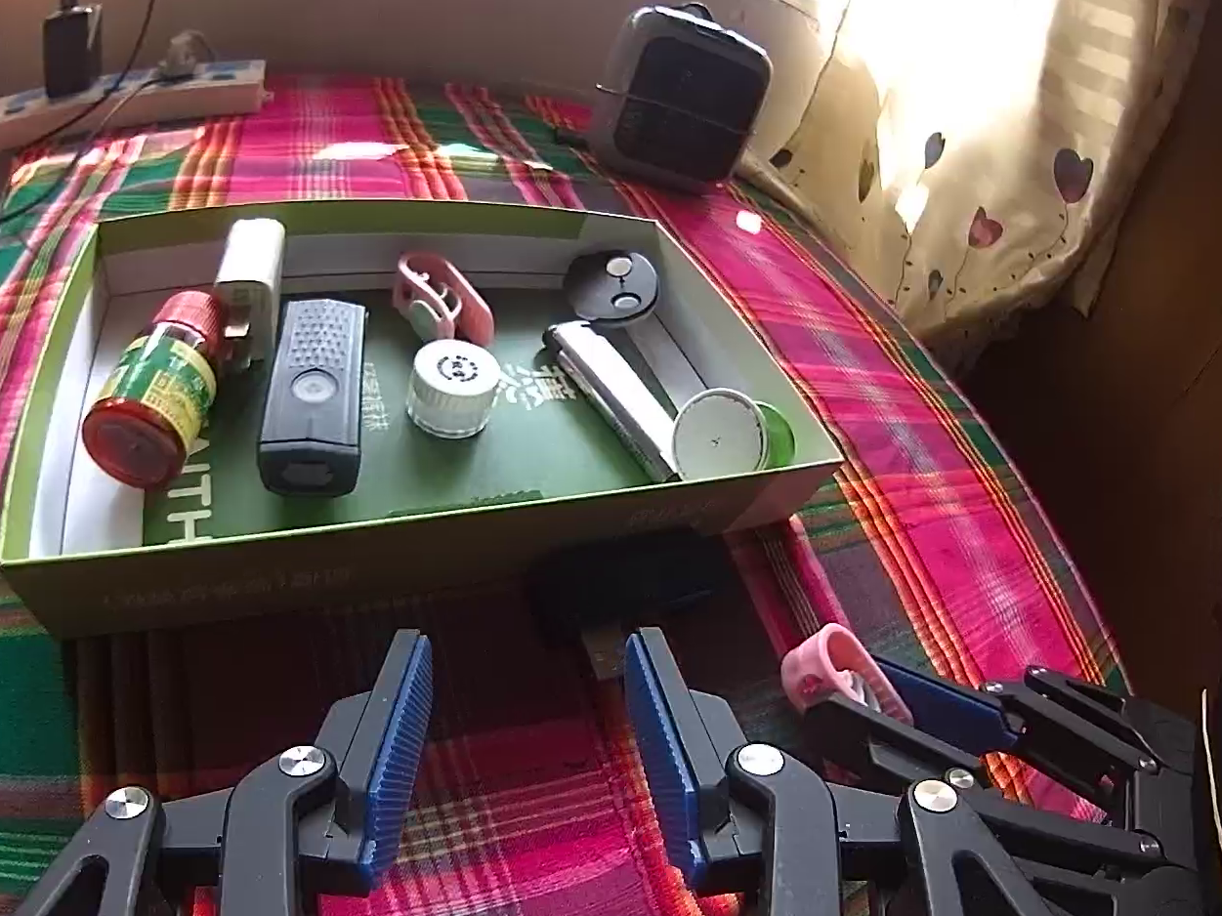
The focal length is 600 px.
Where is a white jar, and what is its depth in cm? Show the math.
Pixel: (453, 389)
Edge pixels: (439, 438), (465, 341)
Apparent size = √((465 - 439)² + (438 - 341)²) = 100 px
Physical size ≈ 3.2 cm
Distance from the camera = focal length × physical size / apparent size = 600 × 3.2 / 100 = 19.2 cm
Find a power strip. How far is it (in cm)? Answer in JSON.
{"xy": [116, 105], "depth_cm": 27.7}
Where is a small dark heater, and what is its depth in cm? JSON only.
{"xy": [683, 96], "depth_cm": 34.1}
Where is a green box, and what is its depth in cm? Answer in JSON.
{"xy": [331, 574], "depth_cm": 13.1}
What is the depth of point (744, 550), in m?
0.20
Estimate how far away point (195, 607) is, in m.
0.12
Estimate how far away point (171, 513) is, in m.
0.14
